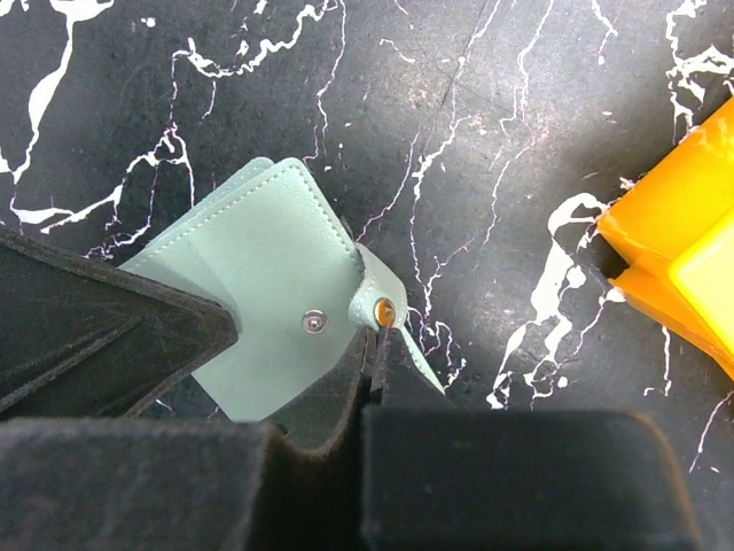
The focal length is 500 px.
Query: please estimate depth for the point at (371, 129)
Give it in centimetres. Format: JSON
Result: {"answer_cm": 17.6}
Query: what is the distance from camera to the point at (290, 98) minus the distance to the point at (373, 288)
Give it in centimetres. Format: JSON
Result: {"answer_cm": 2.6}
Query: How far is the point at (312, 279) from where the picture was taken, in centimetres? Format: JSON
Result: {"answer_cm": 17.3}
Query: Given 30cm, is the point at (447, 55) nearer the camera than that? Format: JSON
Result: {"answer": true}
